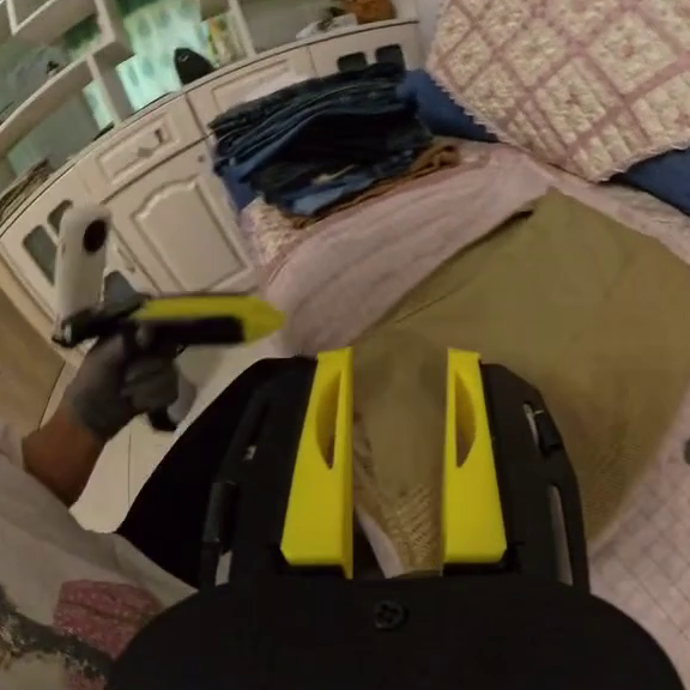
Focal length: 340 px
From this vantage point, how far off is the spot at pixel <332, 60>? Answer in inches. Maybe 38.7 in.
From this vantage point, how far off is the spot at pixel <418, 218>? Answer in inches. Maybe 19.2 in.
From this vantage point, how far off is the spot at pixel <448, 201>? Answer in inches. Maybe 19.5 in.
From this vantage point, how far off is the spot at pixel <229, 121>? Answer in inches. Maybe 20.6 in.
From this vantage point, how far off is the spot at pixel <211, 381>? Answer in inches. Maybe 50.3 in.
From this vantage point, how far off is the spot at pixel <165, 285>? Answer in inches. Maybe 51.8 in.
